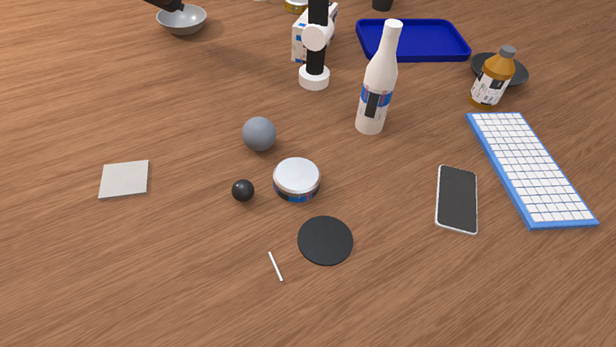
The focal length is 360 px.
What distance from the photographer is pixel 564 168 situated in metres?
0.74

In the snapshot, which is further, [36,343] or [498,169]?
[498,169]

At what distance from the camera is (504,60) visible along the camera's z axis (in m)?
0.77

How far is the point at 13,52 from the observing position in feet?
2.91

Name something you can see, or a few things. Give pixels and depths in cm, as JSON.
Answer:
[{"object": "coaster", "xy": [325, 240], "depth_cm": 59.4}, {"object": "can", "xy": [296, 180], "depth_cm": 63.3}, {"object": "tray", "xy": [416, 40], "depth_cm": 103.4}, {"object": "ball", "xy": [243, 190], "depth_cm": 61.1}]

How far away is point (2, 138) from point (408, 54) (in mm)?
922

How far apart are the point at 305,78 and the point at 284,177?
30.5 cm

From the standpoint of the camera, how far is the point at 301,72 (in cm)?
84.4

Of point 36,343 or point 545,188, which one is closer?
point 36,343

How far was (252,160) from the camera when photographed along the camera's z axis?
703mm

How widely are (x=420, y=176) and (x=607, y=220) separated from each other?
339mm

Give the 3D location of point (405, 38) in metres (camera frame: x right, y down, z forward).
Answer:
(0.279, -0.383, 1.036)

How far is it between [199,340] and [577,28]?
1378 mm

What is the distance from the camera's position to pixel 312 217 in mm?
621

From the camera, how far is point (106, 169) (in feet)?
2.17

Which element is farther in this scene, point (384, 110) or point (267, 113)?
point (267, 113)

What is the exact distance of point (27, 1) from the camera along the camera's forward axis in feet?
3.45

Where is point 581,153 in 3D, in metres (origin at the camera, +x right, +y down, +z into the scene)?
(0.582, -0.042, 0.772)
